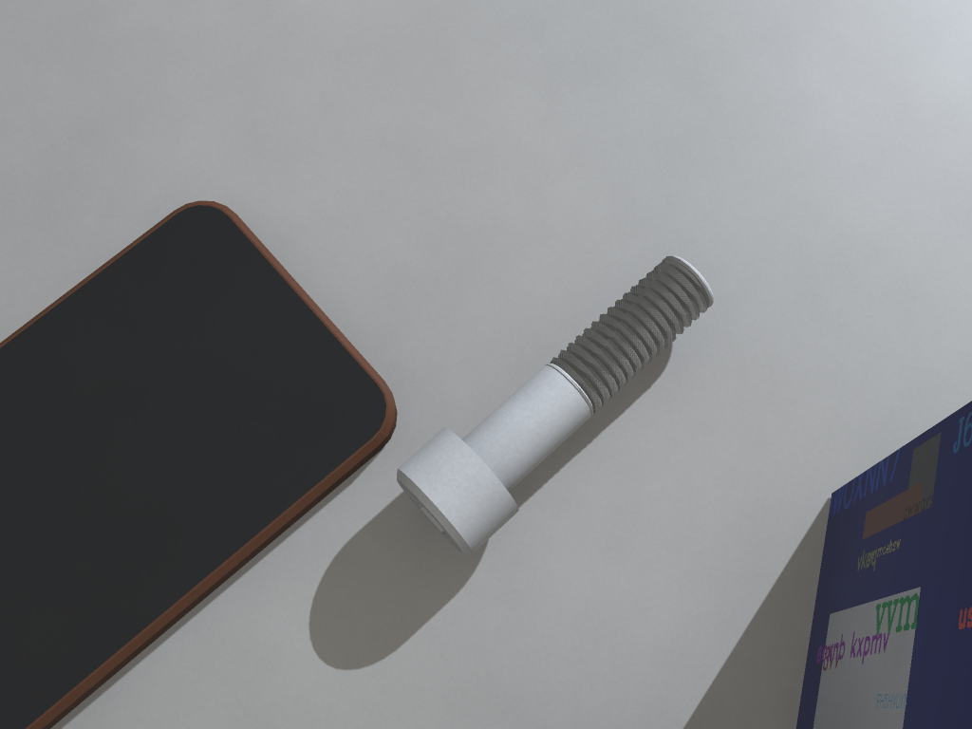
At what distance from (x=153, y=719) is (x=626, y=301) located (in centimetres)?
14.0

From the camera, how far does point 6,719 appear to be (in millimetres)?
248

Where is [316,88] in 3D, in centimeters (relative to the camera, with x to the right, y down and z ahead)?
(-4.4, -7.1, 30.0)

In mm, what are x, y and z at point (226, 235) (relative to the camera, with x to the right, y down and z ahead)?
(-62, -31, 279)

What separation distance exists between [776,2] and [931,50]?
0.136ft

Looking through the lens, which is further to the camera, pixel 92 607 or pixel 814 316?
pixel 814 316

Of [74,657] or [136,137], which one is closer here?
[74,657]

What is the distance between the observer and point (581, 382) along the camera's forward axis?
258mm

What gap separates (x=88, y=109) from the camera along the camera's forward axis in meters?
0.30

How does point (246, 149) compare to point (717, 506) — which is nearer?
point (717, 506)

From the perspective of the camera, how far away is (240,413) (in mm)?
266

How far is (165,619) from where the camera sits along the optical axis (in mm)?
254

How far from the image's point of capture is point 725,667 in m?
0.26

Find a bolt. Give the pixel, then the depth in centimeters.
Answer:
(548,408), 25.4 centimeters

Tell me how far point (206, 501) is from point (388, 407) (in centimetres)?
4.6

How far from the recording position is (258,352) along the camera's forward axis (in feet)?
0.89

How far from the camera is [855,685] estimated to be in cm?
21.7

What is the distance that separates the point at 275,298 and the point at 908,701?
0.16m
